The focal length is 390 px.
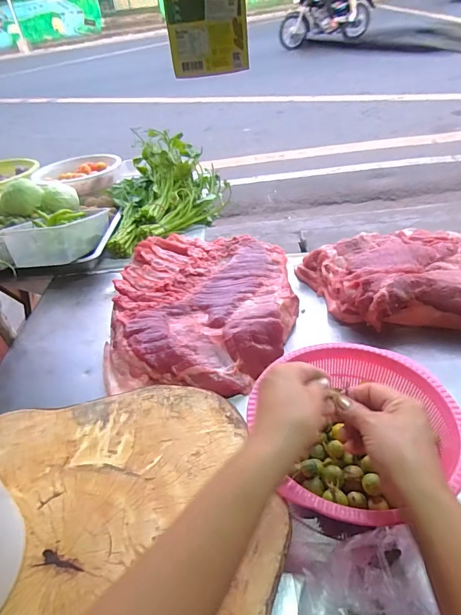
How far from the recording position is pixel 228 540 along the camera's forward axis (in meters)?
0.272

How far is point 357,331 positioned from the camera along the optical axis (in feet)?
2.247

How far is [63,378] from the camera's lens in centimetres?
65.3

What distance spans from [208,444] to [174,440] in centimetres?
4.0

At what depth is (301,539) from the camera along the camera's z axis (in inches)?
17.14

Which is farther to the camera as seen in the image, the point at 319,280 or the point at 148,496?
the point at 319,280

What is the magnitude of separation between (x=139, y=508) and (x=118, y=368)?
268 mm

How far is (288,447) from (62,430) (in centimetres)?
29.2

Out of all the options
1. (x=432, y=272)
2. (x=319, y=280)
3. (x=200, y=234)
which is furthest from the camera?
(x=200, y=234)

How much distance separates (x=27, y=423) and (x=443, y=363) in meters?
0.600

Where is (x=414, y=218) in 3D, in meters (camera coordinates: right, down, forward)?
(1.114, -0.538, 2.367)

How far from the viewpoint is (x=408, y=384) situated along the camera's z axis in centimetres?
49.9

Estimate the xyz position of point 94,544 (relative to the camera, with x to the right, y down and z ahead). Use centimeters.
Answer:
(-12.7, 22.2, 36.5)

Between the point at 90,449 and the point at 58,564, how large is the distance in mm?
113

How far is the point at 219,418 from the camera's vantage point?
0.463m

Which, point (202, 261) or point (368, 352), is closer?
point (368, 352)

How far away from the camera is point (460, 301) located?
2.058 feet

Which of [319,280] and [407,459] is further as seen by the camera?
[319,280]

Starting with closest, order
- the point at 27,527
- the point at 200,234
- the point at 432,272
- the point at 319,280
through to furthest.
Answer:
the point at 27,527
the point at 432,272
the point at 319,280
the point at 200,234

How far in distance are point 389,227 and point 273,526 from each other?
7.491 feet

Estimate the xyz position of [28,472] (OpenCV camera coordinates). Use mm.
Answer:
(-217, 178, 420)

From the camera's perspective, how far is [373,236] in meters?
0.783

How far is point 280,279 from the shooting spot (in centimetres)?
72.9
